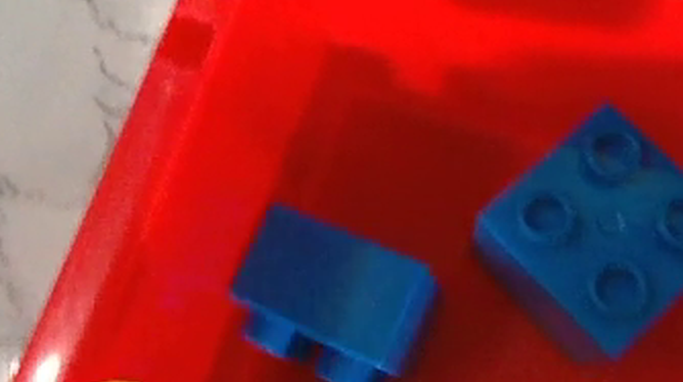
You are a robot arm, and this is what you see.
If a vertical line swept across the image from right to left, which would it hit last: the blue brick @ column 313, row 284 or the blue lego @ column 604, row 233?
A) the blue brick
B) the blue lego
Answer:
A
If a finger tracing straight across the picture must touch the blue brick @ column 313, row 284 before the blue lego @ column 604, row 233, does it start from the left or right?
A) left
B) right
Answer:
A
